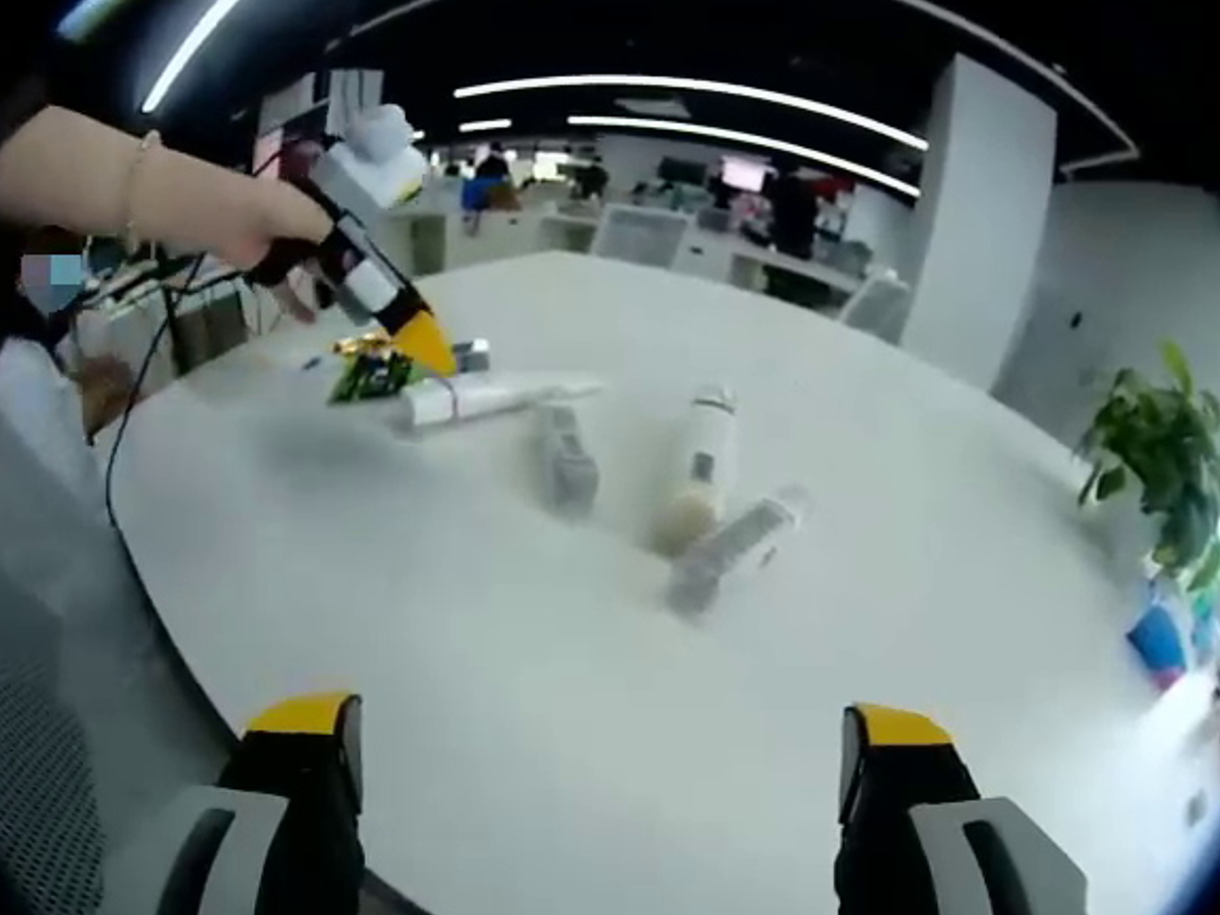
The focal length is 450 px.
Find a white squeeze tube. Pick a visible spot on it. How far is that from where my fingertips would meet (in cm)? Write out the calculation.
Where the fingertips would meet: at (620, 683), depth ~ 12.8 cm
White squeeze tube: at (707, 459), depth ~ 26.2 cm
Forward = object depth - fingertip depth = 26.2 - 12.8 = 13.4 cm
Right of the fingertips ~ 6.3 cm
Down from the fingertips ~ -8.0 cm
Total distance = sqrt(forward**2 + right**2 + down**2) = sqrt(13.4**2 + 6.3**2 + (-8.0)**2) = 16.8 cm
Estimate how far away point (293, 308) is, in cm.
25.3
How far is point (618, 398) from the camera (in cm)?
40.5
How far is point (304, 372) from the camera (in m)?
0.416
